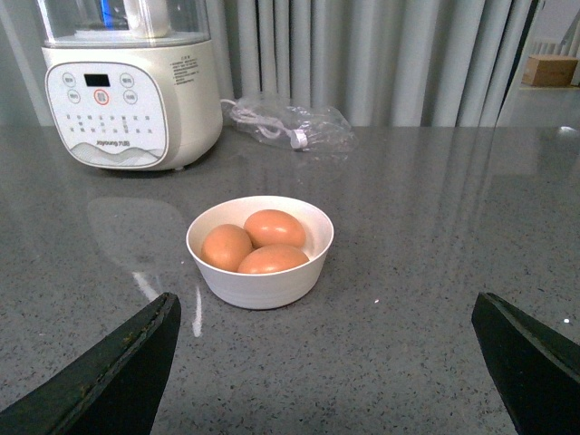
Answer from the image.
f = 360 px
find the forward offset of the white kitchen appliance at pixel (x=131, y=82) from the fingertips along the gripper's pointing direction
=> Approx. 14.5 in.
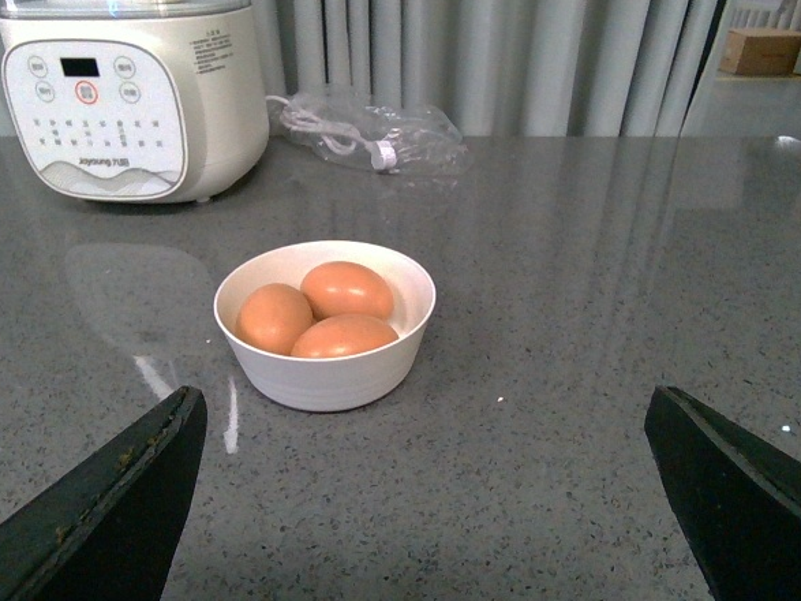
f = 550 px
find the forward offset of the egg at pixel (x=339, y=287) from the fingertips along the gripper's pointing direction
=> Approx. 7.5 in.
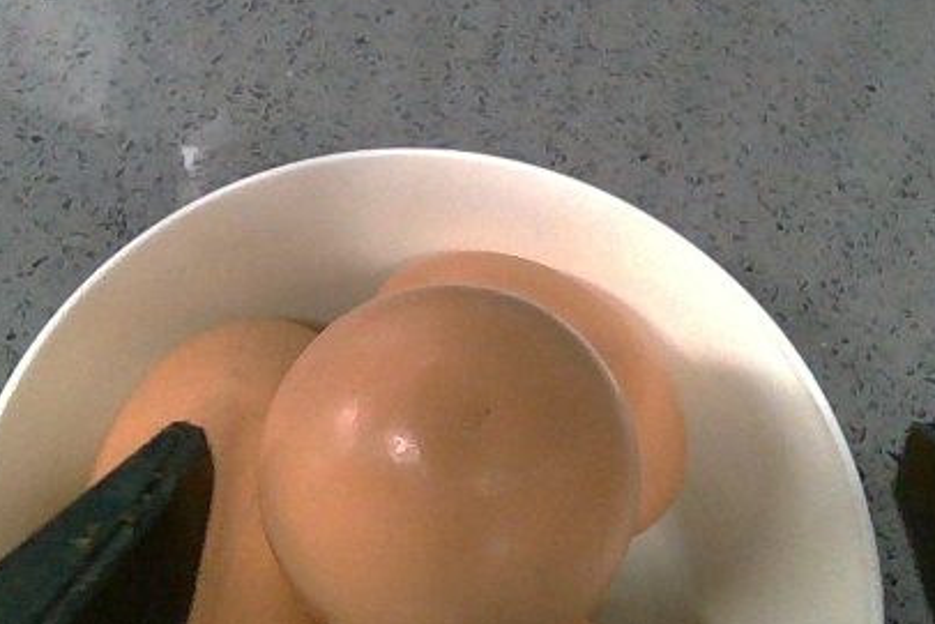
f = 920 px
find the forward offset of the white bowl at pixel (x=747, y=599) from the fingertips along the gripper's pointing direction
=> Approx. 0.5 in.
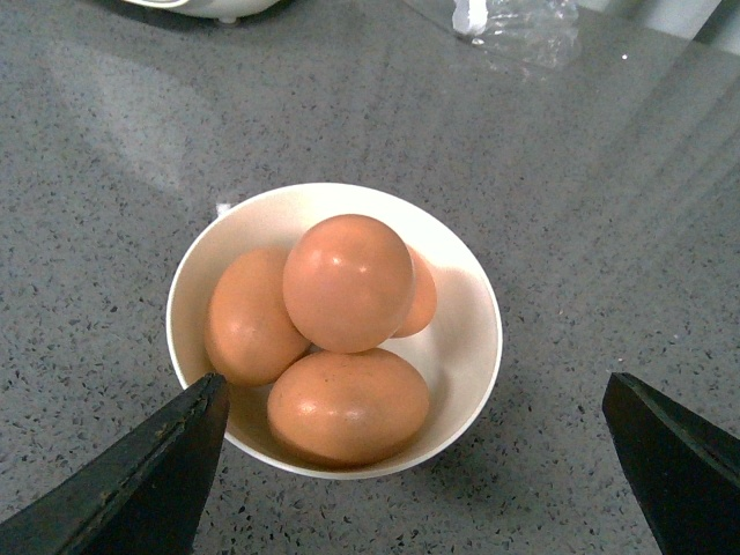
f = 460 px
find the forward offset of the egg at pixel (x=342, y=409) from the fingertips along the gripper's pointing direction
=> Approx. 1.1 in.
